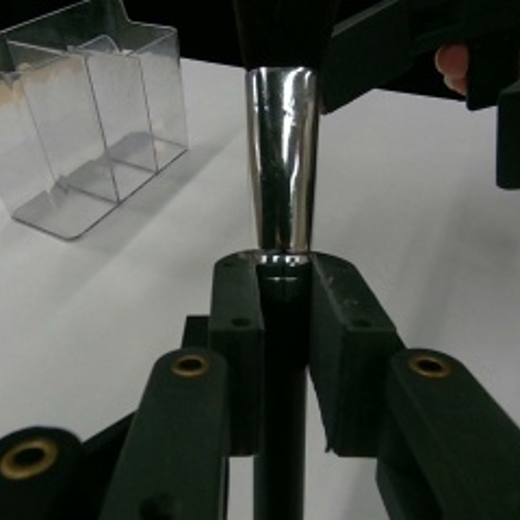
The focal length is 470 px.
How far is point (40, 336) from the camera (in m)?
0.23
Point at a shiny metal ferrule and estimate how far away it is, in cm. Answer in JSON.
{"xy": [282, 89], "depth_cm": 8.1}
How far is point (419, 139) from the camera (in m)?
0.37
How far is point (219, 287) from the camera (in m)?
0.08
